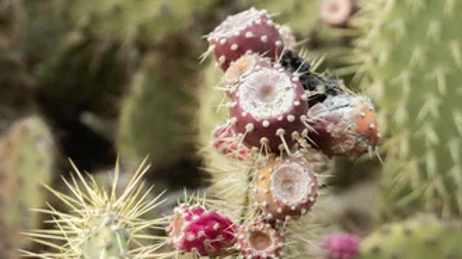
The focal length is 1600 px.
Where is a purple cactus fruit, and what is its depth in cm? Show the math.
Position in the image: (269, 108)
Edges: (266, 66), (272, 151)
Span in pixels = sqrt((272 - 266)^2 + (151 - 66)^2) = 85 px
Actual span ≈ 4.2 cm
Distance from the camera = focal length * actual span / span in pixels = 1600 * 4.2 / 85 = 79.1 cm
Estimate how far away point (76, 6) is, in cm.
117.6
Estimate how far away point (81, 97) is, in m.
1.237
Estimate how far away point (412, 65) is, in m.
1.034
